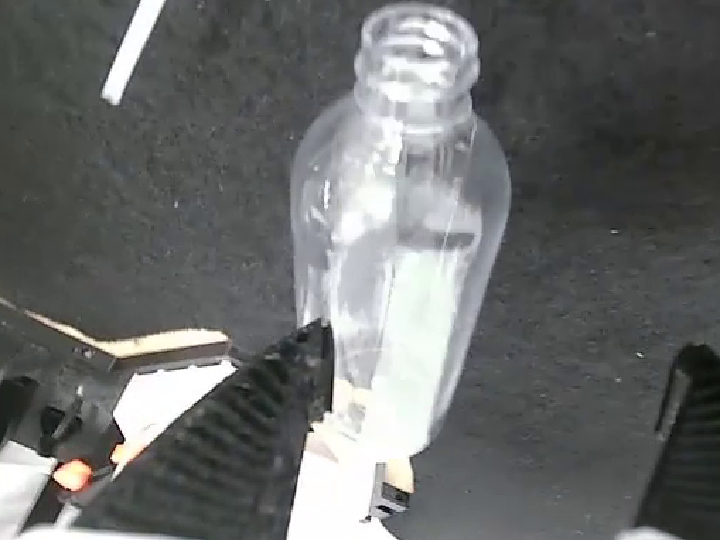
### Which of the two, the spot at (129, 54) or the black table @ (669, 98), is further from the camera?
The spot at (129, 54)

